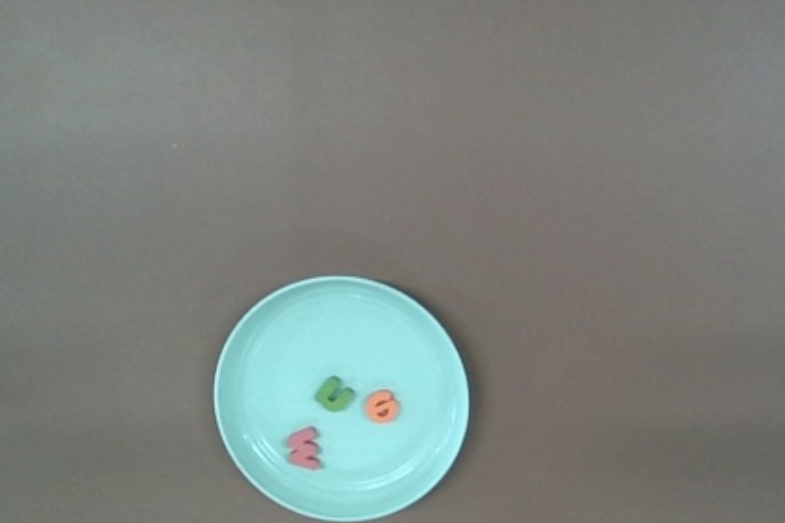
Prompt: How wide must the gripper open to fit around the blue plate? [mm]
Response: 198 mm

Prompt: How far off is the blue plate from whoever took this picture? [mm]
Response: 576 mm

